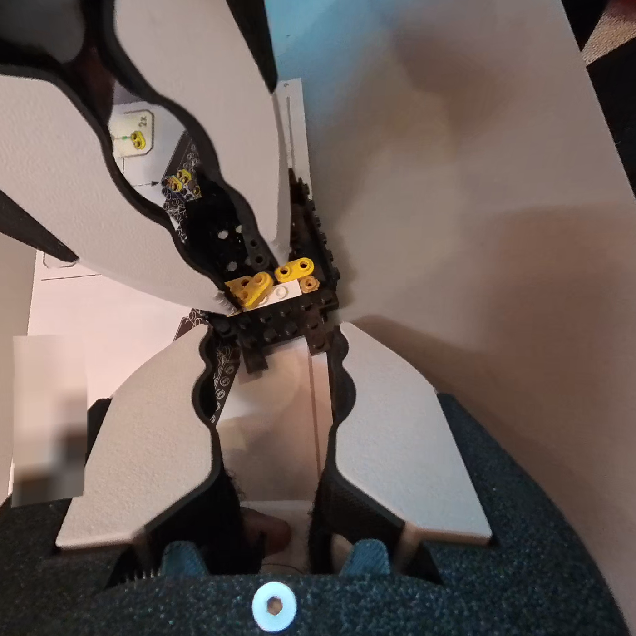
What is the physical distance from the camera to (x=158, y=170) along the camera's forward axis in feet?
0.571

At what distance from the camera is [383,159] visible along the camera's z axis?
0.179 metres

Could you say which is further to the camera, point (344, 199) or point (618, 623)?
point (344, 199)

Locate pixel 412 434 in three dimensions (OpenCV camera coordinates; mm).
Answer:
(20, 26, 82)

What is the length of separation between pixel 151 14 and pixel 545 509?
0.127 metres

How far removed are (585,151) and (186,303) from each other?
0.180 meters

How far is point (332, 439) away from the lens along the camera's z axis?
0.079 m

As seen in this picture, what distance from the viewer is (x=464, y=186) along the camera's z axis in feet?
0.569

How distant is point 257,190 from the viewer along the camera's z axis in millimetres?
113

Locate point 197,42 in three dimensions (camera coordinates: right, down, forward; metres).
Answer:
(-0.029, -0.064, 0.089)

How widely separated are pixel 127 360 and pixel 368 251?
112 millimetres

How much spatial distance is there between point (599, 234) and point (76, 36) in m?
0.192

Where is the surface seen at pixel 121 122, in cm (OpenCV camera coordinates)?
(-10.0, -9.8, 18.4)

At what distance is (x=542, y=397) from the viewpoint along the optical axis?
14.2 centimetres

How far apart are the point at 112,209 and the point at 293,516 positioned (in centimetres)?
11.3

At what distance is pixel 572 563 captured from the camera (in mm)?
59

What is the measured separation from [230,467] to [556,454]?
0.116 metres

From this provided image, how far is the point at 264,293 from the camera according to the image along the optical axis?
0.466 feet

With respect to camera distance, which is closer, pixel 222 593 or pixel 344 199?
pixel 222 593

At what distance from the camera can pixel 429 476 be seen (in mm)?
72
